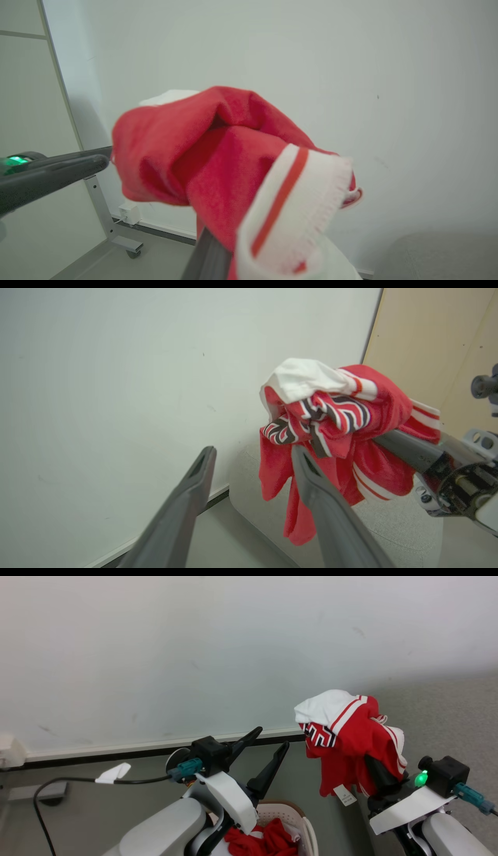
1. What is the distance between the camera and the spot at pixel (210, 354) in millimetres? No need to be exact.
544
2. What is the distance between the camera and the seat seen at (389, 528) in millimetres? No need to be exact.
383
3. What is the distance between the camera and the spot at pixel (366, 415) in millimetres? No need to be exact.
123
4. What is the distance between the camera and the spot at pixel (101, 513) in millimetres? No need to be exact.
477
5. What is the distance between the camera and the spot at pixel (256, 497) in millimetres? No need to be exact.
565
6. What is the distance between the camera and the spot at pixel (244, 461) in millimetres? No need to be exact.
618
7. Quick check: how far is the spot at pixel (101, 513) from the seat seen at (389, 528) in millimetres? No need to be exact.
686
8. The spot at pixel (85, 433) — depth in millimetres? No need to be exact.
397
